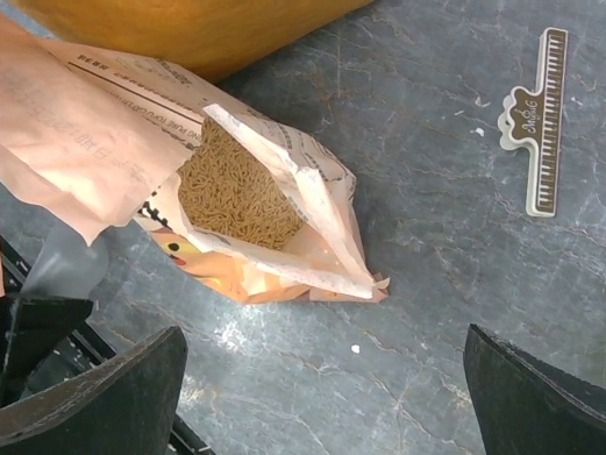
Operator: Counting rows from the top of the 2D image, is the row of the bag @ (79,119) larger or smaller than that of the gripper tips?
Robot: The row number is smaller for the bag @ (79,119).
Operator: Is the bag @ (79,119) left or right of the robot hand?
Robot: For the bag @ (79,119), it's left.
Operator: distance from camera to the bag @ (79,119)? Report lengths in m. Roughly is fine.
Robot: Maybe 0.23 m.
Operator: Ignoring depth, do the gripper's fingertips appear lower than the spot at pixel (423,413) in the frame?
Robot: No.
